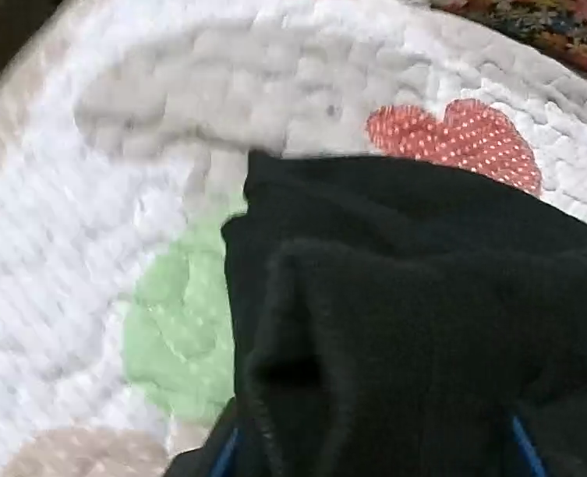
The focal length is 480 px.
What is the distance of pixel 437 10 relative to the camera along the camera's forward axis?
26.1cm

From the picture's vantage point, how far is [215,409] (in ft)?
0.418

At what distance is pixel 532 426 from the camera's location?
3.65 inches

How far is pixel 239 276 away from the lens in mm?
143

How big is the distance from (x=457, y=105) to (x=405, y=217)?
0.092m

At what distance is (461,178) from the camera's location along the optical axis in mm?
174

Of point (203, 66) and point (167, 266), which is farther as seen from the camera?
point (203, 66)

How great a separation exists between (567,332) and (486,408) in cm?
4.2

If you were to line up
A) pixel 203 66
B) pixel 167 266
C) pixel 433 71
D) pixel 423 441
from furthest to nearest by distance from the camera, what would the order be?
pixel 433 71, pixel 203 66, pixel 167 266, pixel 423 441

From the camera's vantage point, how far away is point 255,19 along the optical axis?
0.206 metres

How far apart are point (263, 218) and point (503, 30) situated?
21.5 centimetres

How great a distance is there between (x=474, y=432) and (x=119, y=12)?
223 mm

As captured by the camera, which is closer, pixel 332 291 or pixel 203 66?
pixel 332 291

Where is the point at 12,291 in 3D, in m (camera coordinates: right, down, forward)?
(-0.090, 0.014, 0.132)

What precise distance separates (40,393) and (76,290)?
3.3cm

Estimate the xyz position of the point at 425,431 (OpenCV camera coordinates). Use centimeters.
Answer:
(2.9, 4.4, 10.0)

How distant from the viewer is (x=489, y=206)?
16.9 cm

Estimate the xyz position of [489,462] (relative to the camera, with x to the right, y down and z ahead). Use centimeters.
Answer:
(4.4, 5.2, 9.5)

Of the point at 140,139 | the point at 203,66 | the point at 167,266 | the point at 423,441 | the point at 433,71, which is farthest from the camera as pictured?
the point at 433,71

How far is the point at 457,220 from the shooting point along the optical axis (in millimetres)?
161

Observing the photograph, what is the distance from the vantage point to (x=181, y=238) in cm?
15.1

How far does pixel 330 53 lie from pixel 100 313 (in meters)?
0.147

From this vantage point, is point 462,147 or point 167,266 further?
point 462,147
